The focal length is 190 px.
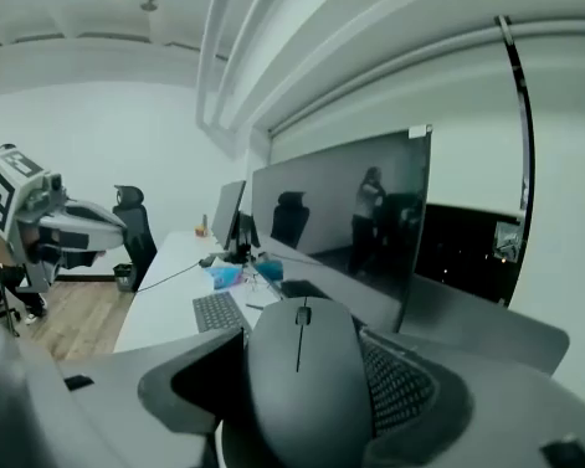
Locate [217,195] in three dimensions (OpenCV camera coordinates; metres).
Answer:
(-0.921, -0.475, 2.219)

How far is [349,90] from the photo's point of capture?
79.2cm

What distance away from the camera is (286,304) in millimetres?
107

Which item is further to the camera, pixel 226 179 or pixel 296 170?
pixel 226 179

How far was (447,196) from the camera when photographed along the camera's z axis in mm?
464

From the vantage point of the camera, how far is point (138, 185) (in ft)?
5.705

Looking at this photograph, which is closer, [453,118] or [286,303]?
[286,303]

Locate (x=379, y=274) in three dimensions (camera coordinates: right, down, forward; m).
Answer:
(0.119, 0.057, 0.239)

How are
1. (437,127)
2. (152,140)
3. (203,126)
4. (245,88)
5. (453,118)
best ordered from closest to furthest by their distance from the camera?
(453,118) → (437,127) → (245,88) → (152,140) → (203,126)

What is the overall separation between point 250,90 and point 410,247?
1.685 metres

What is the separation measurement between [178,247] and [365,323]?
1302 mm

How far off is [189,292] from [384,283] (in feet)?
2.229

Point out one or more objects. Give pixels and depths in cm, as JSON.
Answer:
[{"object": "dark grey computer mouse", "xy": [301, 401], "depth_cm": 5.5}]

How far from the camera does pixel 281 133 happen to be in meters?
1.511

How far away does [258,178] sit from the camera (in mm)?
632

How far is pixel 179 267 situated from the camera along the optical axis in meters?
0.862

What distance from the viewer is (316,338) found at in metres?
0.084

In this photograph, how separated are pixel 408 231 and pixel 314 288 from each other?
0.229m
